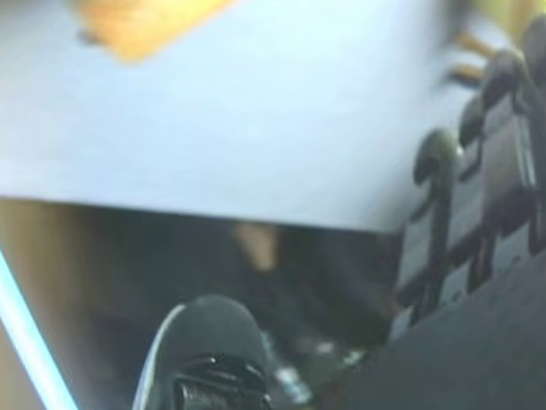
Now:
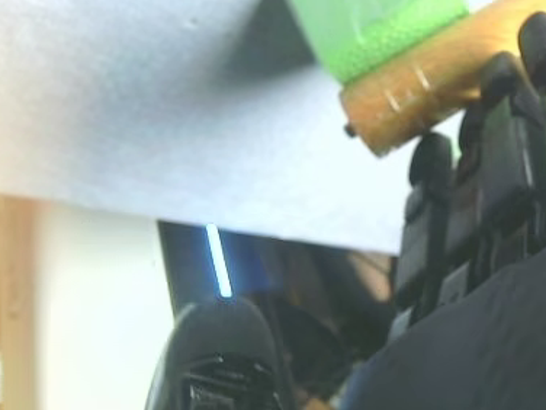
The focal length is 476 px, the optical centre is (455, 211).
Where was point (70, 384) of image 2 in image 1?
out of view
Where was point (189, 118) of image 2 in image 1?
out of view
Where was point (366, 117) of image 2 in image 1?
[99, 14]
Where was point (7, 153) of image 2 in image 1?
out of view
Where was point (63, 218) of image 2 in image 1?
out of view
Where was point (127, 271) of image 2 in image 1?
out of view
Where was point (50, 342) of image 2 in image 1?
out of view
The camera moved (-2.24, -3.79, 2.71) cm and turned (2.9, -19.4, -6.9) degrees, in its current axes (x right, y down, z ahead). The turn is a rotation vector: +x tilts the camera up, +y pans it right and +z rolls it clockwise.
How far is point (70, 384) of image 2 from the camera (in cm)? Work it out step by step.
Same point in image 1: out of view, so can't triangulate
Estimated depth: about 53.3 cm
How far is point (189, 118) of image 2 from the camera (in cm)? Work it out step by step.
Same point in image 1: out of view, so can't triangulate
Estimated depth: about 26.4 cm
